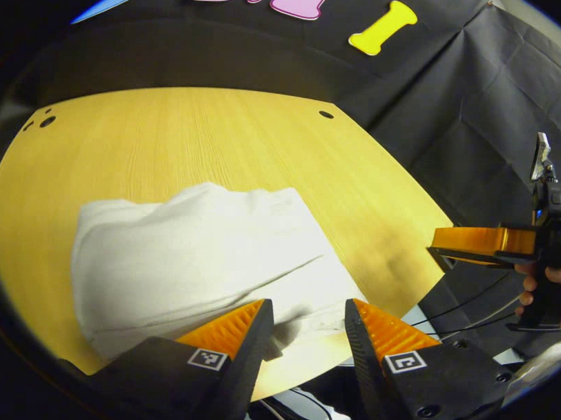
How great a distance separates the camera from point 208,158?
363 mm

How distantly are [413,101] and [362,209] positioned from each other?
0.631 meters

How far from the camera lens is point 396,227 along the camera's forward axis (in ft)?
1.315

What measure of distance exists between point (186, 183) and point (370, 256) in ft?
1.041

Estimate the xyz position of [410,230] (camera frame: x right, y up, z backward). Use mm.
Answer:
(278, -52, -415)

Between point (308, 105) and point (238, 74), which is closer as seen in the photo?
point (238, 74)

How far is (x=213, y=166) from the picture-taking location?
0.354 meters

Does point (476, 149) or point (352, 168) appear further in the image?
point (476, 149)

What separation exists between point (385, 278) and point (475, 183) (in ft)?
2.599

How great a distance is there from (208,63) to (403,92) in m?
0.701

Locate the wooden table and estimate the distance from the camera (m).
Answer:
[181,137], 0.369 m

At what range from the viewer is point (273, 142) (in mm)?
459

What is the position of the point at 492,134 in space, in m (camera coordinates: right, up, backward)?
(0.932, 0.385, -0.584)

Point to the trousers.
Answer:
[195,261]

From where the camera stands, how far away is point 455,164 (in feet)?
2.324

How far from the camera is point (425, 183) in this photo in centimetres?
83.0

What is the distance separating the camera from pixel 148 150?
1.052 ft

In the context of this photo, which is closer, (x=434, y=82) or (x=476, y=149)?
(x=434, y=82)

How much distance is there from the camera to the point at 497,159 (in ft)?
1.990
